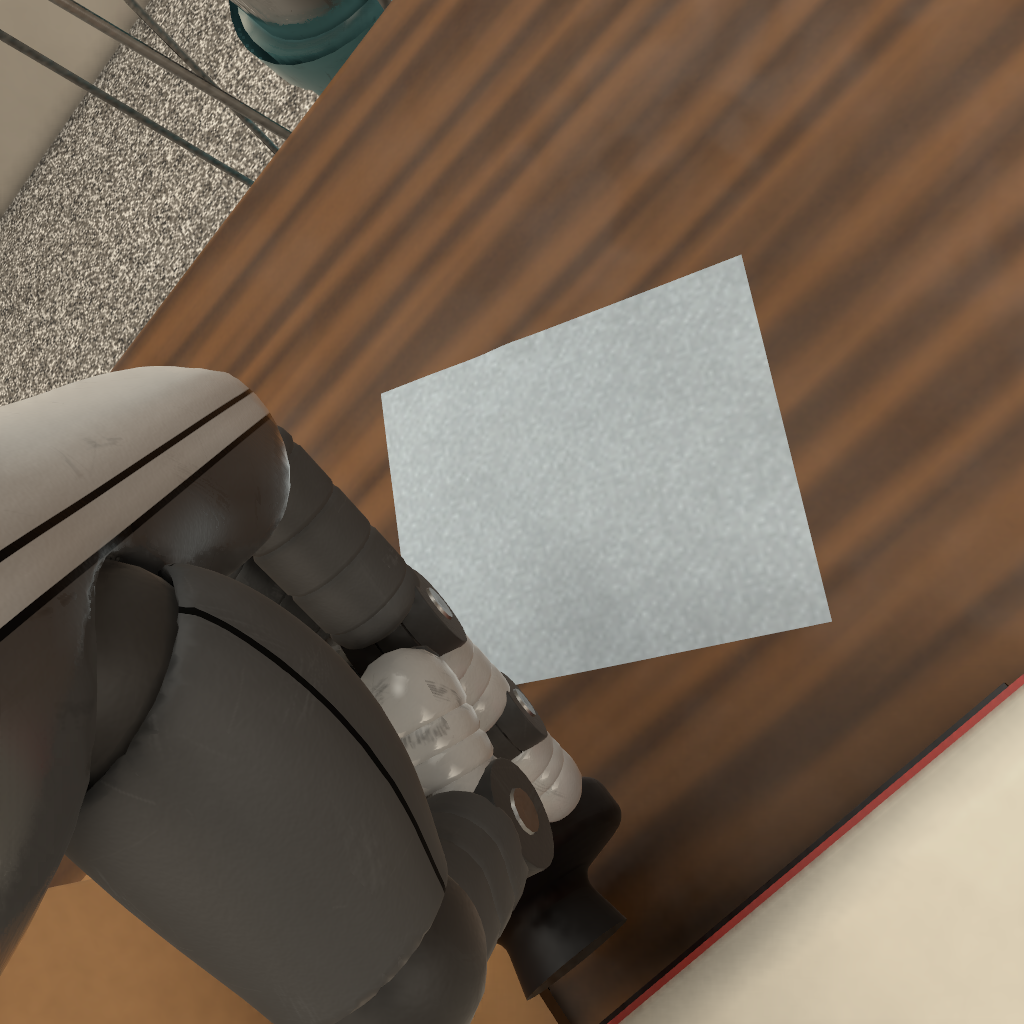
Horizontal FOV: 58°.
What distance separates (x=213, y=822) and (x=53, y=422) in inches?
1.68

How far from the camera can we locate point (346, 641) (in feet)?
0.48

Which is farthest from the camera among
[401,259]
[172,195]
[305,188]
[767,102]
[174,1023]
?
[172,195]

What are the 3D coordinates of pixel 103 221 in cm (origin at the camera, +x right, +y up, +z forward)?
(-71.8, 51.1, 162.7)

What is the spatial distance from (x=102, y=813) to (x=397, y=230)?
10.18 inches

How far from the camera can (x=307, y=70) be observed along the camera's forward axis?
0.61 metres

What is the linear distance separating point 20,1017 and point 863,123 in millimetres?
285

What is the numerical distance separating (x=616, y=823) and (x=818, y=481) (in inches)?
3.79

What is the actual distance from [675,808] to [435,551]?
0.10 meters

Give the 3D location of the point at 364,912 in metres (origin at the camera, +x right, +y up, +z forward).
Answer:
(-0.014, -0.038, 0.088)

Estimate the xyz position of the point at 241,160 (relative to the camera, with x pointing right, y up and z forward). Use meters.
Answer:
(-0.433, 0.562, 1.479)

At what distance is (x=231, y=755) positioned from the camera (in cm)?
8.0

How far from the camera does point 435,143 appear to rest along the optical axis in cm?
30.6

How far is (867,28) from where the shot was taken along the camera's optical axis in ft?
0.79

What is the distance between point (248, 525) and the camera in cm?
11.3

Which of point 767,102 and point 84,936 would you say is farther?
point 767,102

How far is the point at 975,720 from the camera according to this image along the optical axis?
132 millimetres

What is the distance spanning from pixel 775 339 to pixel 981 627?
86mm

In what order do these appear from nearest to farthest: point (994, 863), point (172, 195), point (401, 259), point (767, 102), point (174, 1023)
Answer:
point (994, 863) → point (174, 1023) → point (767, 102) → point (401, 259) → point (172, 195)

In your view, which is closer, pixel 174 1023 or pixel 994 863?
pixel 994 863

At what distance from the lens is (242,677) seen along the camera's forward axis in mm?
82

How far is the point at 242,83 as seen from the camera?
1.51 m

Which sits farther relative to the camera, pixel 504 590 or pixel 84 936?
pixel 504 590
